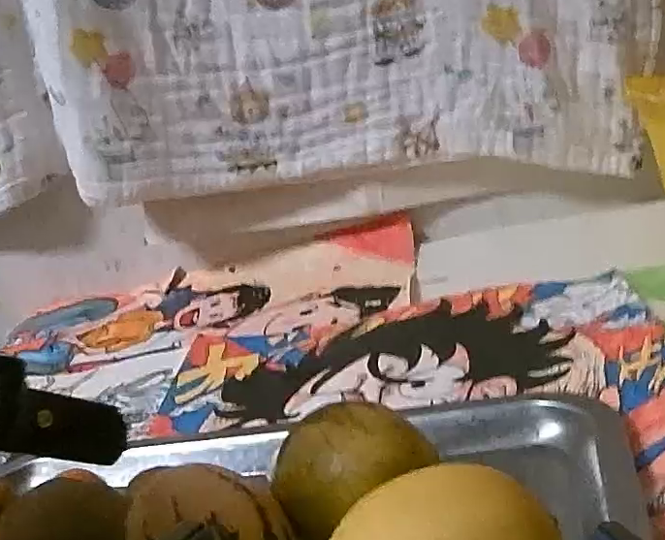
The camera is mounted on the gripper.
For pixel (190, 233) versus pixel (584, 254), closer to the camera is pixel (584, 254).
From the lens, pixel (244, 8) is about 0.517 meters away.
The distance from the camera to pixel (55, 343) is 0.546 meters.
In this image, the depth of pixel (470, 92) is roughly 0.508 meters.
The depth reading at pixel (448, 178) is 0.549 meters.
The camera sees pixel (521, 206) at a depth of 0.552 meters.
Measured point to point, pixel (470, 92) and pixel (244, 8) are 0.178 meters apart.
